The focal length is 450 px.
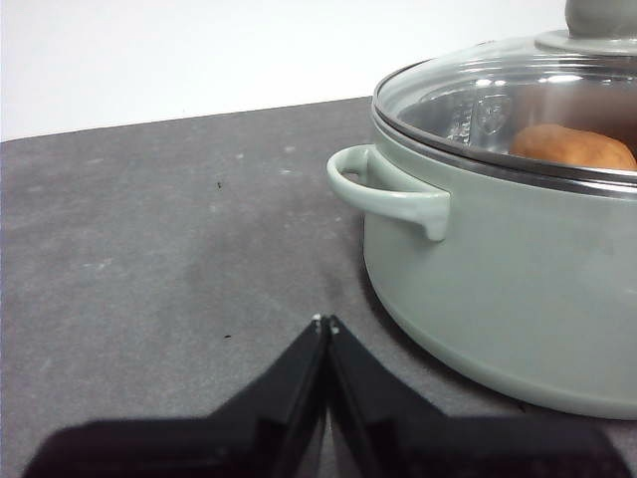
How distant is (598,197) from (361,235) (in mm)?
244

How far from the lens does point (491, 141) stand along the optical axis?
1.140 ft

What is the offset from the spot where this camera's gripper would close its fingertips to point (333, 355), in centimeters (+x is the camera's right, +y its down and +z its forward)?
(0.2, 0.0, -2.8)

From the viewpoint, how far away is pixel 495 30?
776mm

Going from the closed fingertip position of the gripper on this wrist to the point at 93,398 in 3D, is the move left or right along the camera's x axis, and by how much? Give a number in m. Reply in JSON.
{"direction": "left", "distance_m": 0.135}

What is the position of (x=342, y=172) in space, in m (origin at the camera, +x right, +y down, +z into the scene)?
(0.009, -0.036, 0.243)

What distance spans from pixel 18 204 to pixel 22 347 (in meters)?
0.258

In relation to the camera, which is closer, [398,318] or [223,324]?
[398,318]

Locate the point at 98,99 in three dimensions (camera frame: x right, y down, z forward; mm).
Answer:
(-353, -218, 703)

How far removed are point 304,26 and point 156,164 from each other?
0.333 meters

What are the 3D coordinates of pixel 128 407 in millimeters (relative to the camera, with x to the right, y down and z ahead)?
(-111, 95, 256)

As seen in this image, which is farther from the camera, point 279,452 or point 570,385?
point 570,385

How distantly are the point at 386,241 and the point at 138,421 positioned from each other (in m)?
0.204

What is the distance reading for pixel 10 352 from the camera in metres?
0.299

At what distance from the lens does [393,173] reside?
0.223m

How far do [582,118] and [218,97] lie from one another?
0.577 metres

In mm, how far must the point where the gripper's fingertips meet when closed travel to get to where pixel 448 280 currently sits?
101

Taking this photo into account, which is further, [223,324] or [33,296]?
[33,296]

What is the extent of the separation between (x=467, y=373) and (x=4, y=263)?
15.25 inches

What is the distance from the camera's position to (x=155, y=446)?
0.175ft

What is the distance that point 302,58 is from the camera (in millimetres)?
738

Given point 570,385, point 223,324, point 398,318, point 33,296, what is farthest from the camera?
point 33,296

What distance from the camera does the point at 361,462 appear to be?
79 millimetres

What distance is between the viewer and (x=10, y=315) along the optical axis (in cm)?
33.1

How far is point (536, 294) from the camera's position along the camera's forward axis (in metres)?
0.188

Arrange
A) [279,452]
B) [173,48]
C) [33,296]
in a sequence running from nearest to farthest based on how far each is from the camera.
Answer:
[279,452], [33,296], [173,48]

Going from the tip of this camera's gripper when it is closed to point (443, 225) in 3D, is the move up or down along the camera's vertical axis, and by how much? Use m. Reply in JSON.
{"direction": "up", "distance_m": 0.033}
